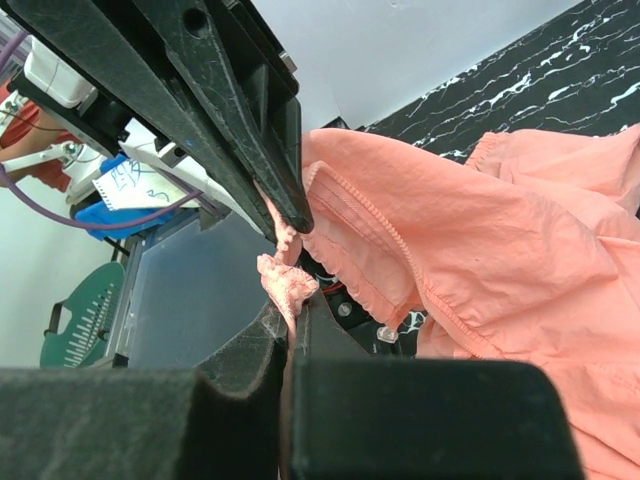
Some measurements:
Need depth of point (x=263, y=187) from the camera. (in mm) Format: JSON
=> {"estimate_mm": 153}
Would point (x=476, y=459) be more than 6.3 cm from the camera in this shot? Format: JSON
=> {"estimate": false}
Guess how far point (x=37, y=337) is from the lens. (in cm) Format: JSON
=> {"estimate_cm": 211.8}
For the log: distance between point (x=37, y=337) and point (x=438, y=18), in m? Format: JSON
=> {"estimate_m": 2.296}
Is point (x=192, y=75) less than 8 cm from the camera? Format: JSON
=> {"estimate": false}
